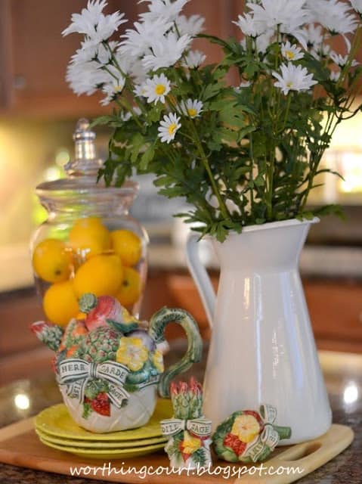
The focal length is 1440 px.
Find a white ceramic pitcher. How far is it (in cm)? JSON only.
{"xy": [262, 330], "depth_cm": 184.9}
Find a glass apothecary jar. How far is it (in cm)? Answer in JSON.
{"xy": [87, 237], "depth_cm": 198.0}
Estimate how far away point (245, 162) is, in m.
1.875
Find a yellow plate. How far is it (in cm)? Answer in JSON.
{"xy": [75, 432], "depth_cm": 181.2}
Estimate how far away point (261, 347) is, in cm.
184.6
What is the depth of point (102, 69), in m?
1.852
